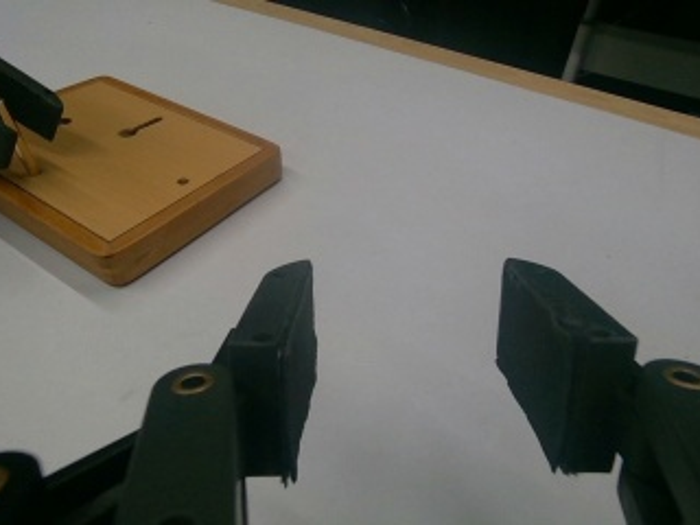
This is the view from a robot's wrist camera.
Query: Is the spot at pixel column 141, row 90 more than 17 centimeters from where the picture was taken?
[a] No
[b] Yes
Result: [b] Yes
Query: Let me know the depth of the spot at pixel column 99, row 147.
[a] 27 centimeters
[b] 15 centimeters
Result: [a] 27 centimeters
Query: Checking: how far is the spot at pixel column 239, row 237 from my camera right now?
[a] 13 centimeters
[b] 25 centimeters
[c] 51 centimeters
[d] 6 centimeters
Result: [b] 25 centimeters
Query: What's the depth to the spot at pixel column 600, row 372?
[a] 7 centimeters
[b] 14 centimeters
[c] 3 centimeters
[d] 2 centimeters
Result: [a] 7 centimeters
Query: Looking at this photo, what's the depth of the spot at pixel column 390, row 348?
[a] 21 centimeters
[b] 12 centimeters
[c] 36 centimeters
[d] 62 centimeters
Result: [a] 21 centimeters
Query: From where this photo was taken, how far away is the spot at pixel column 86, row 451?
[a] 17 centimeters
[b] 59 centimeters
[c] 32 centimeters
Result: [a] 17 centimeters
